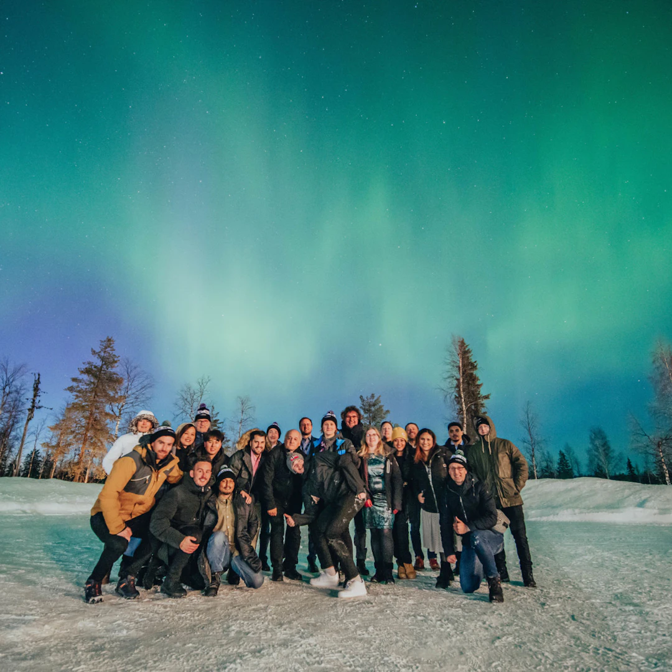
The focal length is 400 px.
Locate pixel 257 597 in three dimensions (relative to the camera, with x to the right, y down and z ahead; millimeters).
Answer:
(-828, 2775, 4246)

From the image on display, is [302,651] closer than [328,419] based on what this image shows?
Yes

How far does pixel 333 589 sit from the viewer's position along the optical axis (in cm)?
463

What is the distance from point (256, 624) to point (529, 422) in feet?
122

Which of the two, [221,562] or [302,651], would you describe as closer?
[302,651]

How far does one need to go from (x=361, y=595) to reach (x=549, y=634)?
181cm

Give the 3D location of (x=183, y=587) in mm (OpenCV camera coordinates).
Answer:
(-1754, 2883, 4598)

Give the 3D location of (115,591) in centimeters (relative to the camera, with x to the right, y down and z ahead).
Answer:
(-235, 272, 427)

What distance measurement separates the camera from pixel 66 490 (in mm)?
16734

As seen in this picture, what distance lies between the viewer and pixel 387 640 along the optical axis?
3.04 meters

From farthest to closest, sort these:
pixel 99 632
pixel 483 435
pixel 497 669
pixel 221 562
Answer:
pixel 483 435 → pixel 221 562 → pixel 99 632 → pixel 497 669

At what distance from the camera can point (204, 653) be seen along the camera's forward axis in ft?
9.15

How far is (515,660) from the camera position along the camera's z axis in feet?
8.96

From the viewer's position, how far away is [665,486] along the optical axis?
1373 centimetres

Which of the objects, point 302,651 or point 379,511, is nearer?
point 302,651

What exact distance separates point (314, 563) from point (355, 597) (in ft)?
5.99

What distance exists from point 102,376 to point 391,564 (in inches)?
1074

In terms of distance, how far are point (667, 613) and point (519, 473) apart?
1.81 meters

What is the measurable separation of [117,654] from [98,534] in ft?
5.83

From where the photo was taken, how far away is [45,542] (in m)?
7.57

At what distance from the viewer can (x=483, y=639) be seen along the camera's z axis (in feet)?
10.1

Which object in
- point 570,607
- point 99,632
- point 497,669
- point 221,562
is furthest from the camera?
point 221,562

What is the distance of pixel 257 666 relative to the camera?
259 centimetres
